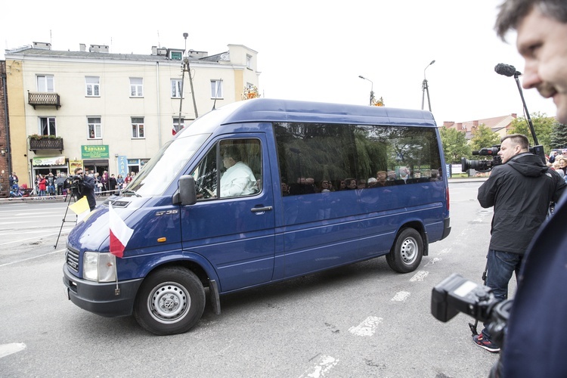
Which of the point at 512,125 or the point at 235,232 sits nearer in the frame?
the point at 235,232

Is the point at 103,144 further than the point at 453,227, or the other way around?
the point at 103,144

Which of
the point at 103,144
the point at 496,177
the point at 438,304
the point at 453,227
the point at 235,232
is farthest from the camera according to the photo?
the point at 103,144

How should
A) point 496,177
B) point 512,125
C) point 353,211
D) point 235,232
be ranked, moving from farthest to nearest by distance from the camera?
point 512,125 > point 353,211 > point 235,232 > point 496,177

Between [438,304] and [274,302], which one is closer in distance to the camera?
[438,304]

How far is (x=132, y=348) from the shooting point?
12.9ft

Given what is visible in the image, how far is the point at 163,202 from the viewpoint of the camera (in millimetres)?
4121

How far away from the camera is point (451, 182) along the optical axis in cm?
3628

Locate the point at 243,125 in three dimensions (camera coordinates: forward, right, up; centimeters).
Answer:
(471, -49, 80)

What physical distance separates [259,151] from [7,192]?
32.9m

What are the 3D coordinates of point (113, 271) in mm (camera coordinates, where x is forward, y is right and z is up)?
(3887, -1753, -851)

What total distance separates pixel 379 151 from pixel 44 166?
32.6 metres

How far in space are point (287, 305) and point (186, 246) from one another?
5.50 feet

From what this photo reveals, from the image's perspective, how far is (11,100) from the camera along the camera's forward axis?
3061 cm

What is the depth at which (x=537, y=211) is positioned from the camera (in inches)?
140

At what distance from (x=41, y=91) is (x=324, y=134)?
34.0m

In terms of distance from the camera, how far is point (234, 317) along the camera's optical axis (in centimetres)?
469

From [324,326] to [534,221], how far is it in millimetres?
2386

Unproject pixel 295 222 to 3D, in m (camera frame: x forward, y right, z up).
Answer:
(5.00, 0.16, -0.45)

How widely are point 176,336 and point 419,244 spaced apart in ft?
14.3

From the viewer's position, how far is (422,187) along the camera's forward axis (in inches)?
260

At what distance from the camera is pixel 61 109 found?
31.2 meters

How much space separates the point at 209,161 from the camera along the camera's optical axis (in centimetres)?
446
